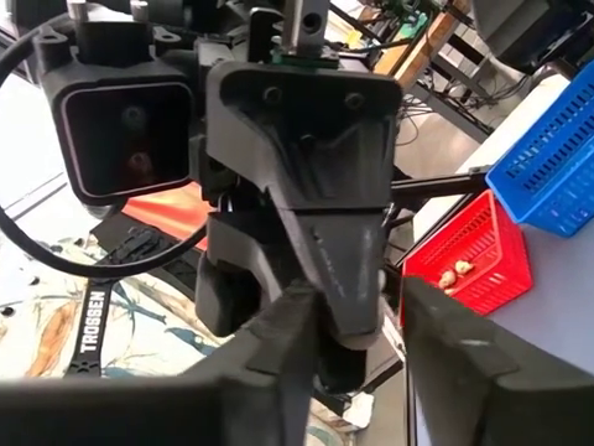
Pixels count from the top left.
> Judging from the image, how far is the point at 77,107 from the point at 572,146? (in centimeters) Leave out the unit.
46.9
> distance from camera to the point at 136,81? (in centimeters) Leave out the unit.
14.7
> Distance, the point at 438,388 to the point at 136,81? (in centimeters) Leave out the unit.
13.8
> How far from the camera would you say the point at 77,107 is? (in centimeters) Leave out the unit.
14.0
